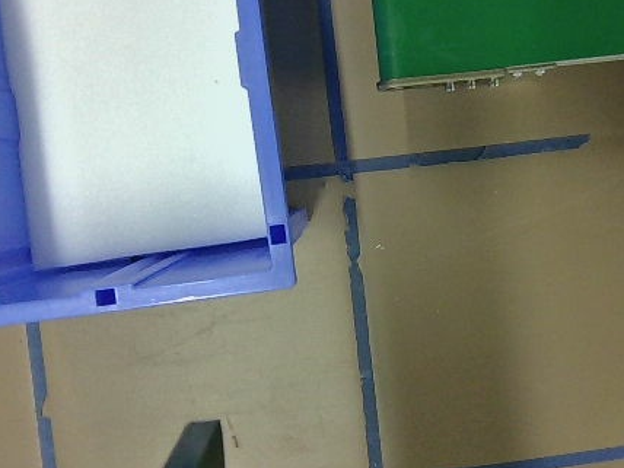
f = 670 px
Input: is the camera less than 24 cm away from the point at <140, 207>
Return a boolean.
Output: false
Input: The point at <290, 273> vs the point at <301, 217>: is the first one farther from the camera? Return a boolean.
Output: false
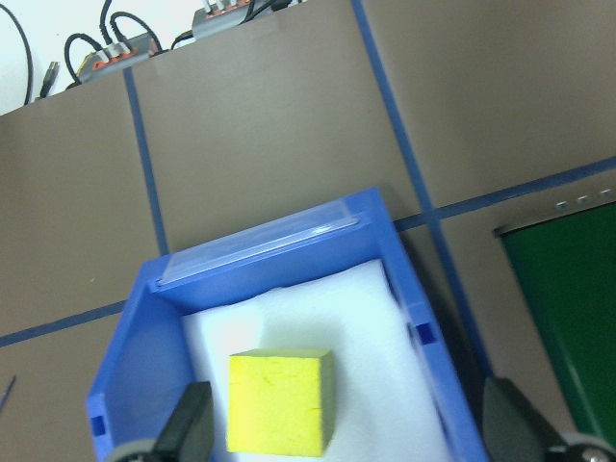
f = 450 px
Input: is the camera less than 20 cm away from the point at <118, 179>
Return a boolean.
Output: false
Input: The point at <378, 251> vs the point at <41, 393>: is the first one farther from the camera? Return a boolean.
Output: false
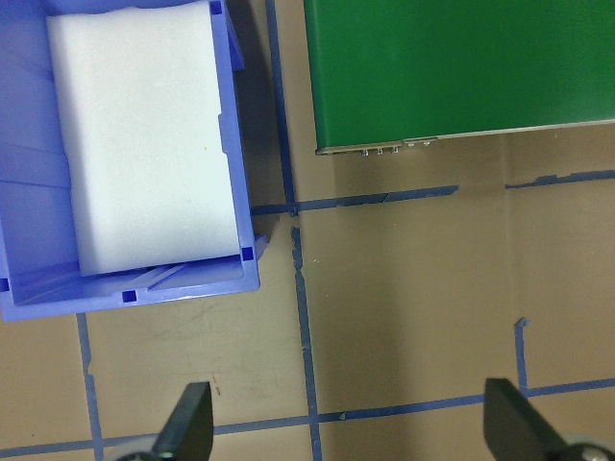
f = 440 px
Input: is the camera less than 40 cm away from the point at <121, 427>
Return a boolean.
Output: false
Input: The point at <39, 225> vs the point at <540, 328>: is the first one farther from the camera? Return a boolean.
Output: false
